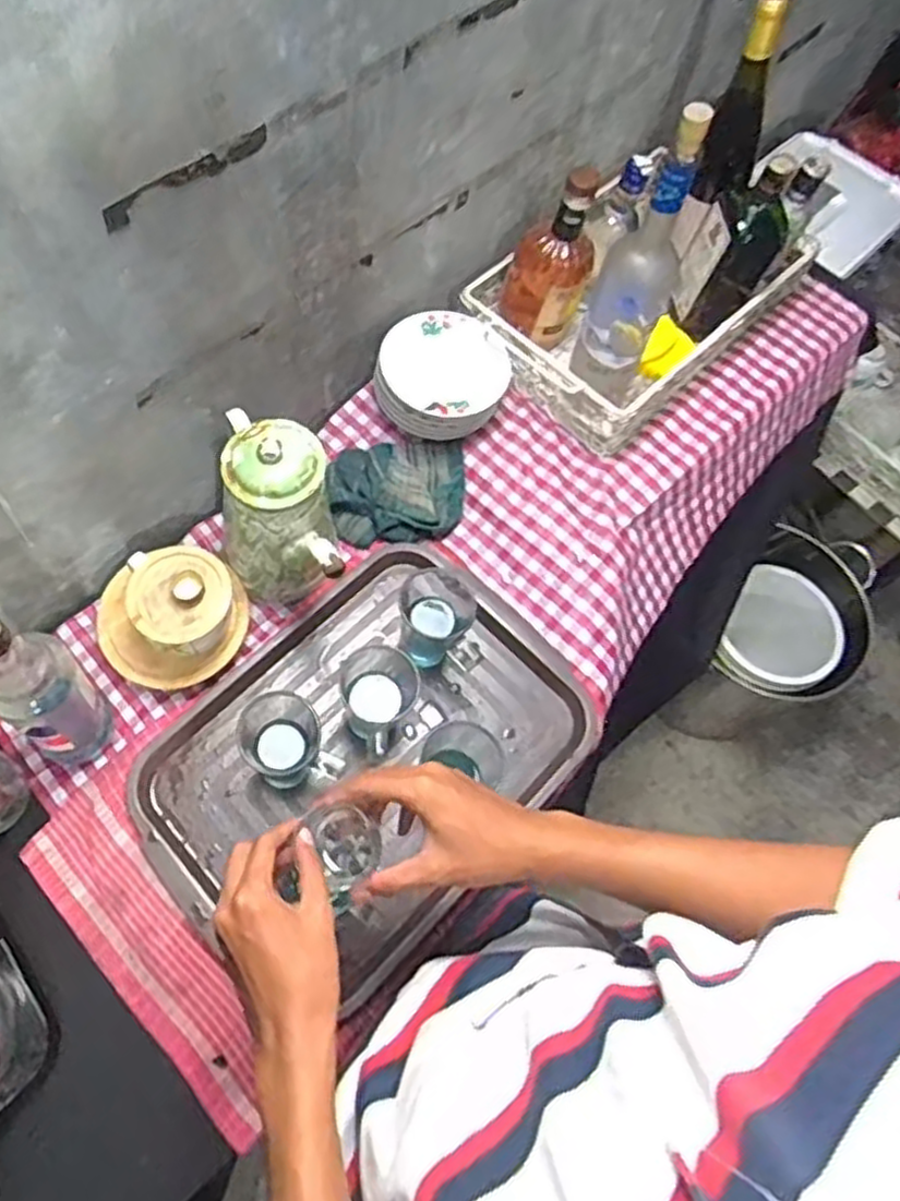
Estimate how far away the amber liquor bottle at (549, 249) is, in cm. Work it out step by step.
Edges: (593, 168), (524, 336)
True size ≈ 21.2 cm
Apparent size = √((593 − 524)² + (336 − 168)²) = 182 px
Focal length ≈ 790 px
Depth = focal length × true size ÷ apparent size = 790 × 21.2 ÷ 182 = 92.0 cm
